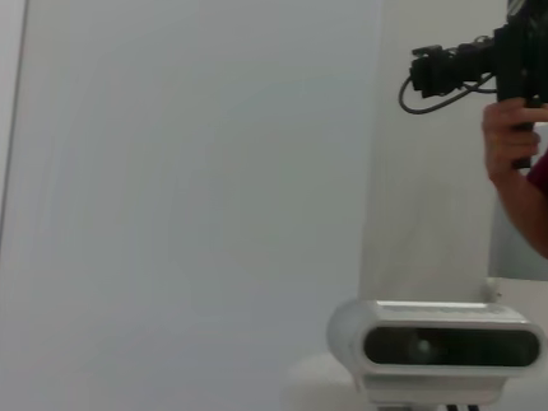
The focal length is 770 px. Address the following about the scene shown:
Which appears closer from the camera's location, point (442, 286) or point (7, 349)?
point (7, 349)

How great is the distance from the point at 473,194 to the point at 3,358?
1.282 metres

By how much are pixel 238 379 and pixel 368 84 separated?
339 mm

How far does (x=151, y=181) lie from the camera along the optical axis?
31.59 inches

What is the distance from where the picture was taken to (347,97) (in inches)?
32.13

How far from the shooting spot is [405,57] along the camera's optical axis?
178.9cm

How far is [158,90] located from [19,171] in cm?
16.3

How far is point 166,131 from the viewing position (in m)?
0.803

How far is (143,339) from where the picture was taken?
0.806 meters

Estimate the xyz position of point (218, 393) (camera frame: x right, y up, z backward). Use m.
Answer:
(-0.058, -0.197, -0.811)

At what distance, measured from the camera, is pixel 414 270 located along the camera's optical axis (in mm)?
1812

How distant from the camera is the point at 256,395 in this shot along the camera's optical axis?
81.4 centimetres

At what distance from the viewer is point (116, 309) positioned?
80.4 centimetres

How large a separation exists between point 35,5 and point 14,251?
25.2cm

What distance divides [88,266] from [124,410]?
154 mm

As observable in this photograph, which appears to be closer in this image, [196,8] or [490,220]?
[196,8]

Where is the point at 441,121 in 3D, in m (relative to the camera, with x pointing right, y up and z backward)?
(0.390, 0.196, -1.814)

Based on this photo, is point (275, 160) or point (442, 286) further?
point (442, 286)

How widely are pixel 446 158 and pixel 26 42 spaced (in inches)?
47.70

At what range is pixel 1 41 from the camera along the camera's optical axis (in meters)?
0.763

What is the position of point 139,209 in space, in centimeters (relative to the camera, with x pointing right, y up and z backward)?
(-13.9, -0.4, -80.2)
